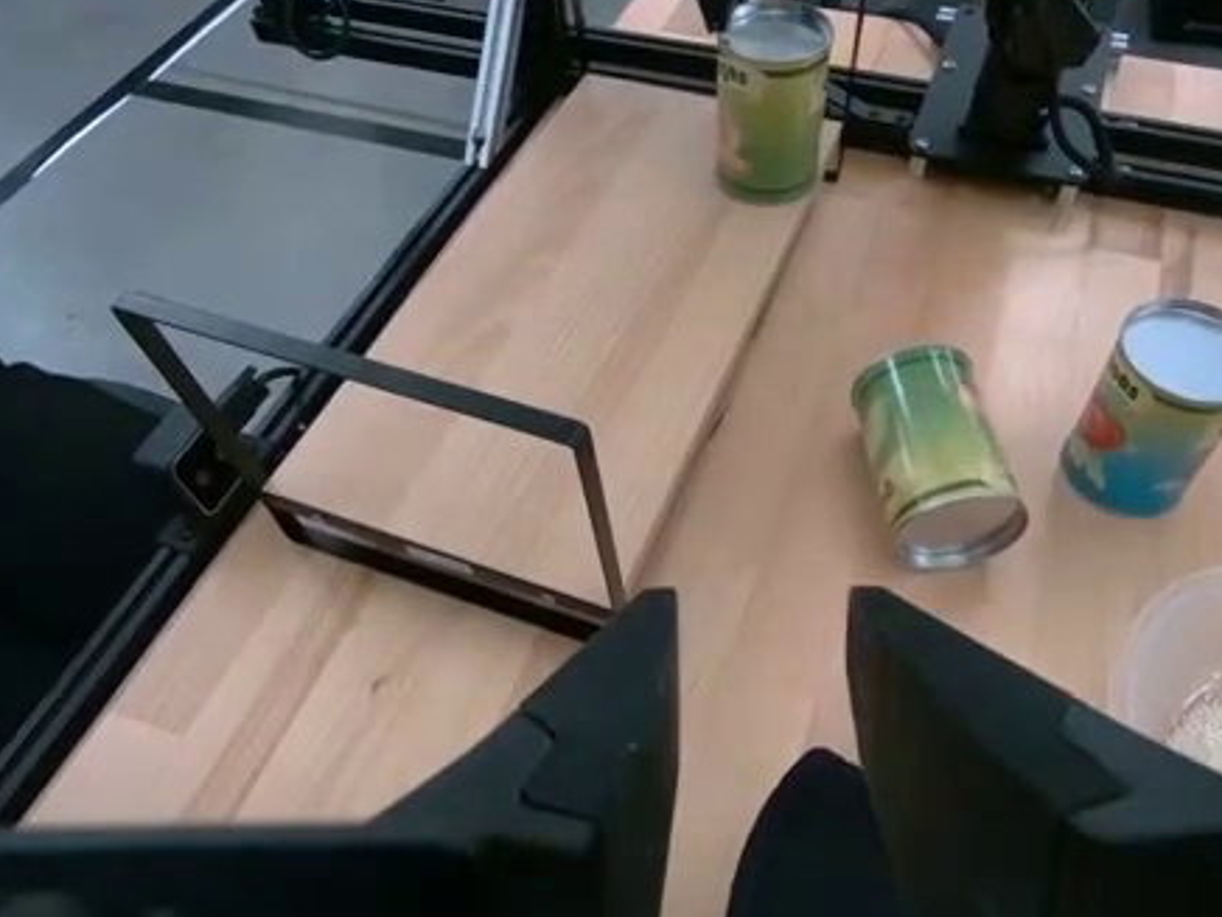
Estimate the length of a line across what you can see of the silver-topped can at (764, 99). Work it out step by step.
Physical size ≈ 6.3 cm
Endpoints: (718, 99), (825, 99)
Size in the image = 825 - 718 = 107 px
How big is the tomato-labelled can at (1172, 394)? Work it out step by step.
Physical size ≈ 11.2 cm
Endpoints: (1115, 510), (1215, 310)
Size in the image = sqrt((1215 - 1115)^2 + (510 - 310)^2) = 224 px
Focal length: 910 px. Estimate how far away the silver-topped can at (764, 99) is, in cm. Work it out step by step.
Distance from the camera = focal length * physical size / size in the image = 910 * 6.3 / 107 = 53.6 cm
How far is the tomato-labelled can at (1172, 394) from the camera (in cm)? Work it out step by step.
Distance from the camera = focal length * physical size / size in the image = 910 * 11.2 / 224 = 45.5 cm
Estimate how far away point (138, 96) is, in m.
2.19
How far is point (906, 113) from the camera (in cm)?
67.4
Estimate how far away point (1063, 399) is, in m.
0.54
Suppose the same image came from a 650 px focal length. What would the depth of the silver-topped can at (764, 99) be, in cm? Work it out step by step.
Distance from the camera = focal length * physical size / size in the image = 650 * 6.3 / 107 = 38.3 cm
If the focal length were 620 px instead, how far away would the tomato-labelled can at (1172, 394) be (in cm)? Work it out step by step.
Distance from the camera = focal length * physical size / size in the image = 620 * 11.2 / 224 = 31.0 cm
